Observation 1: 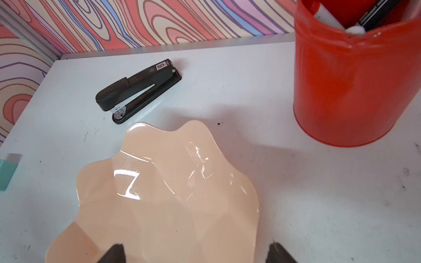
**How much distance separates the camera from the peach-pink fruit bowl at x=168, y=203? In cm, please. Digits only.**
27.9

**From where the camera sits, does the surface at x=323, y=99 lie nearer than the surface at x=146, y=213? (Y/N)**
Y

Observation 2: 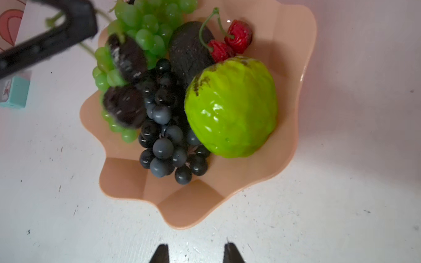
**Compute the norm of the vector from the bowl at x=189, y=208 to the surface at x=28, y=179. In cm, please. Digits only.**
39.1

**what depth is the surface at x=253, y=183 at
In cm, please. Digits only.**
16.3

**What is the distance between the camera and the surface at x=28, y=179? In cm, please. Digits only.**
37.7

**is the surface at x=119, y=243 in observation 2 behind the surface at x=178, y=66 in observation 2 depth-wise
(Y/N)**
Y

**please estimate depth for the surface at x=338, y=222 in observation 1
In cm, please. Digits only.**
21.7

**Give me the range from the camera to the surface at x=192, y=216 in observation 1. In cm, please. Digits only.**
25.9

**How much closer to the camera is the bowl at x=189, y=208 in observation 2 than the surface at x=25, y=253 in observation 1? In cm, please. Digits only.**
14.9

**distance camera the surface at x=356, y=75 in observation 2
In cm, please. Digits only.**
20.2

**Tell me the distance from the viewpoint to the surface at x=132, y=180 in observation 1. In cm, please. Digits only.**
29.2

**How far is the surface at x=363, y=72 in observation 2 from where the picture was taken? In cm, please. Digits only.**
20.1

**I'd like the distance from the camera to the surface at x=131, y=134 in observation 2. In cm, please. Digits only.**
23.9

